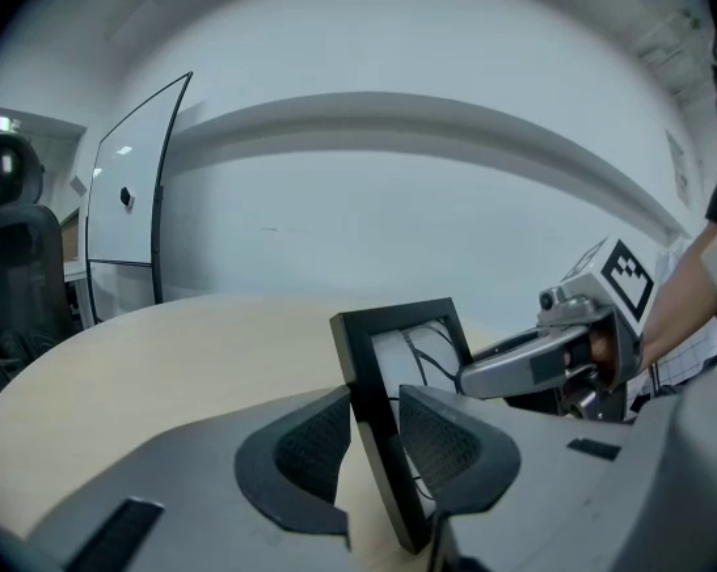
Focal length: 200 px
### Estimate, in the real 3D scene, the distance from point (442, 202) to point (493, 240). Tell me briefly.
The direct distance between point (442, 202) and point (493, 240) works out to 0.253 metres.

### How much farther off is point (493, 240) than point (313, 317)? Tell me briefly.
Point (493, 240) is more remote from the camera than point (313, 317) by 0.190 metres.

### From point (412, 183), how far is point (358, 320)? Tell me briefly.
distance from point (412, 183) to point (358, 320) is roughly 0.738 metres

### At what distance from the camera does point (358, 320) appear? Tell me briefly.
Point (358, 320) has a depth from the camera of 0.109 metres.

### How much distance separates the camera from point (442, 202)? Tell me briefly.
Point (442, 202) sits 0.684 metres from the camera.

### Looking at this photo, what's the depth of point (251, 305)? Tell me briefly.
Seen from the camera, point (251, 305) lies at a depth of 0.516 metres.

